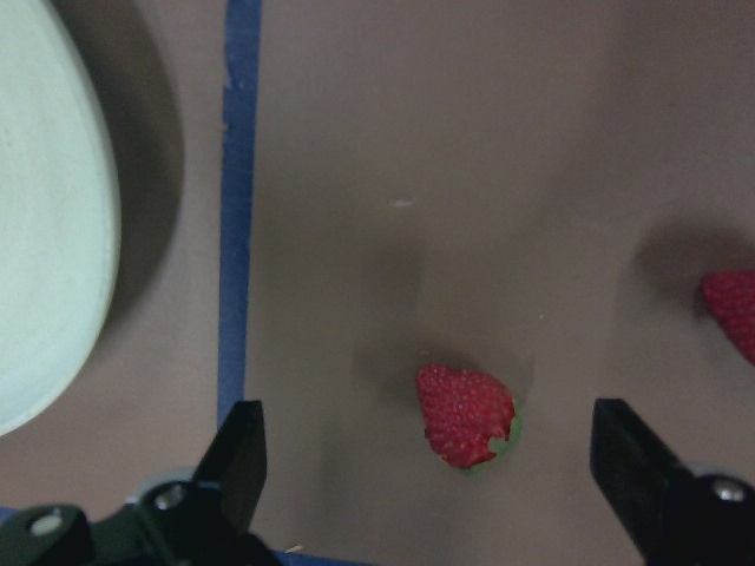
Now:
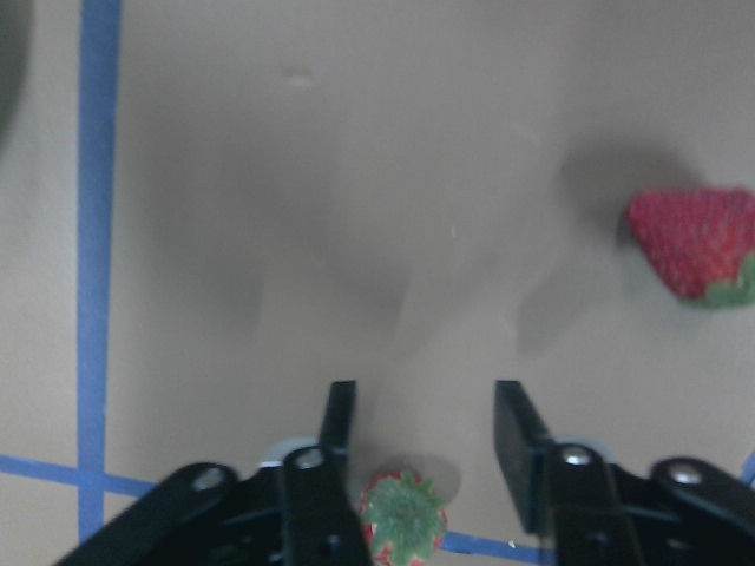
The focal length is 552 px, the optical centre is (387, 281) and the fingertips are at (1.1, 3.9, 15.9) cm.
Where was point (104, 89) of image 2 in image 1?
[241, 221]
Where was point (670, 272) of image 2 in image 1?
[748, 347]
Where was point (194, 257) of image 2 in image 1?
[313, 356]
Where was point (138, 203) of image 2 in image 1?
[269, 314]
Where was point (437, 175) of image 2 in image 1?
[523, 269]
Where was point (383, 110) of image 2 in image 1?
[474, 219]
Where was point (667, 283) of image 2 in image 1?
[745, 355]
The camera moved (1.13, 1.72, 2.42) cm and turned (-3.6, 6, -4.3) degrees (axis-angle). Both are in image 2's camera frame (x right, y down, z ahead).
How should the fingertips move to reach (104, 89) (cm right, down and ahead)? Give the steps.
Same point in image 1: (241, 221)
Lens distortion: small
Corrected for the turn = (241, 221) rotated by (3.6, -6, 4.3) degrees = (182, 169)
Disparity in y = 169 - 89 = 80 px
Pixels from centre = 169 - 281 = -112 px
Depth = (focal length * move down - pixels from centre * move ahead) / disparity = (552 * 1.72 - (-112) * 2.42) / 80 = (949.44 - (-271.04)) / 80 = 1220.48 / 80 = 15.3 cm
Right of the camera = (x - centre x) * depth / focal length = (104 - 387) * 15.3 / 552 = -7.8 cm
Down from the camera = (y - centre y) * depth / focal length = (89 - 281) * 15.3 / 552 = -5.3 cm
From the fingertips = (right, down, depth) - fingertips = (-7.8, -5.3, 15.3) - (1.1, 3.9, 15.9) = (-8.9, -9.2, -0.6) cm
Would the fingertips close on that exact spot? no
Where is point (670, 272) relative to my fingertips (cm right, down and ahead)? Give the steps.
Same point in image 1: (748, 347)
Lens distortion: small
Corrected for the turn = (748, 347) rotated by (3.6, -6, 4.3) degrees = (664, 332)
Disparity in y = 332 - 272 = 60 px
Pixels from centre = 332 - 281 = 51 px
Depth = (focal length * move down - pixels from centre * move ahead) / disparity = (552 * 1.72 - 51 * 2.42) / 60 = (949.44 - 123.42) / 60 = 826.02 / 60 = 13.8 cm
Right of the camera = (x - centre x) * depth / focal length = (670 - 387) * 13.8 / 552 = 7.1 cm
Down from the camera = (y - centre y) * depth / focal length = (272 - 281) * 13.8 / 552 = -0.2 cm
From the fingertips = (right, down, depth) - fingertips = (7.1, -0.2, 13.8) - (1.1, 3.9, 15.9) = (6.0, -4.1, -2.1) cm
Would the fingertips close on that exact spot? no
